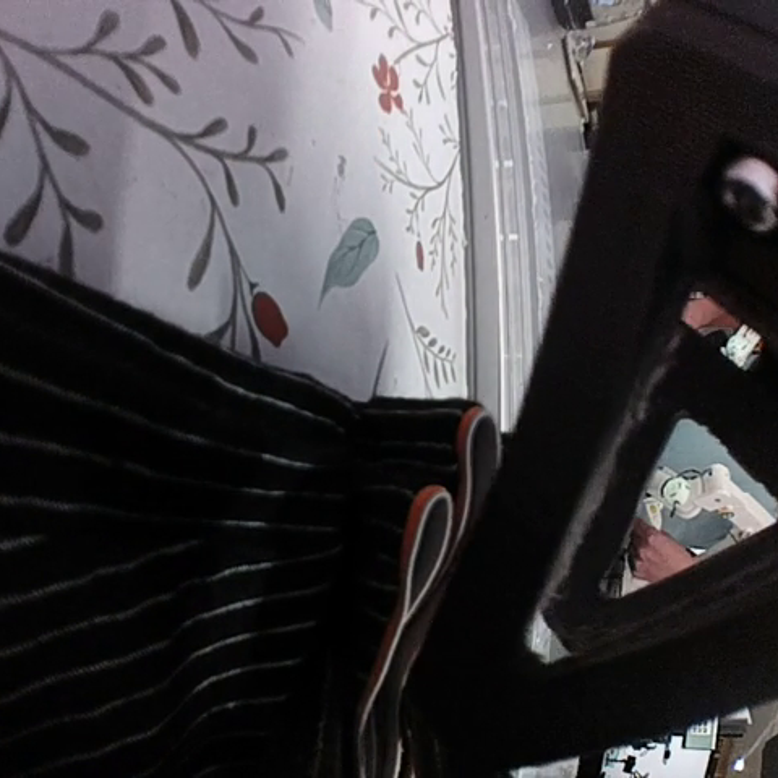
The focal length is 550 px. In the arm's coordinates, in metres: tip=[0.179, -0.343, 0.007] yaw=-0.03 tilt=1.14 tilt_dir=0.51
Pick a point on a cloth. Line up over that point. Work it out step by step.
Cloth: pixel (133, 538)
Spot straight below the gripper: (325, 647)
Gap right in the picture ≈ -0.042 m
Gap up in the picture ≈ 0.031 m
Picture right, in the arm's axes = (cos(yaw), sin(yaw)) = (cos(-0.03), sin(-0.03)) = (1.000, -0.030)
Picture up, in the arm's axes = (-sin(yaw), cos(yaw)) = (0.030, 1.000)
Move = gap right * picture right + gap up * picture up = -0.042 * (1.000, -0.030) + 0.031 * (0.030, 1.000) = (-0.041, 0.032) m
Target = tip + move = (0.179, -0.343) + (-0.041, 0.032) = (0.138, -0.311) m
Distance to move = sqrt((-0.041)^2 + 0.032^2) = 0.052 m
Lined up to begin with (within 0.02 m)? 0.052 >= 0.02, so no
